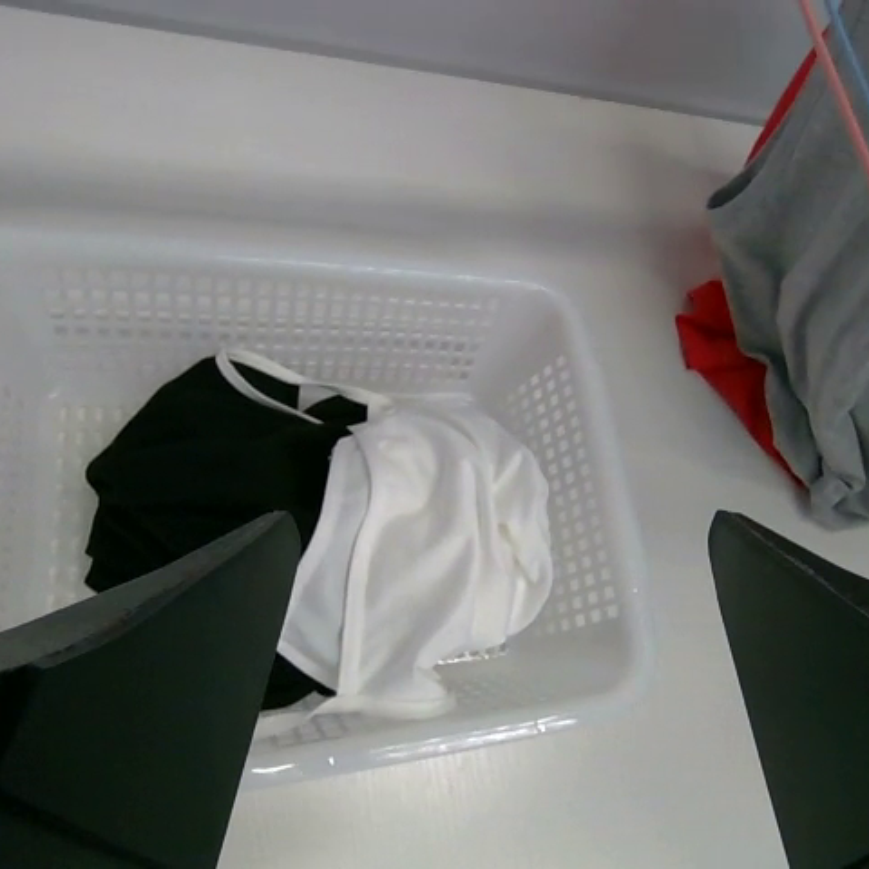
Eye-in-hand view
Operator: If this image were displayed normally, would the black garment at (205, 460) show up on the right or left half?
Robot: Left.
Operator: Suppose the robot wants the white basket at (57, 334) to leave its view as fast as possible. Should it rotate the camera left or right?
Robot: Right.
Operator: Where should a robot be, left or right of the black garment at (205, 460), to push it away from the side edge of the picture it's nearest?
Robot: Left.
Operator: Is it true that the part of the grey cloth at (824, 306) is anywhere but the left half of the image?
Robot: Yes.
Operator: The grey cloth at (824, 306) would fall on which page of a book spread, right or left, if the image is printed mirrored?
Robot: Left.
